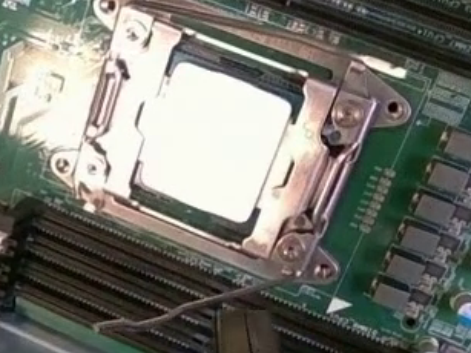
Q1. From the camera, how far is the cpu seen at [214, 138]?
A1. approximately 186 millimeters

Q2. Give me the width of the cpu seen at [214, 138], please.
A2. approximately 43 millimeters

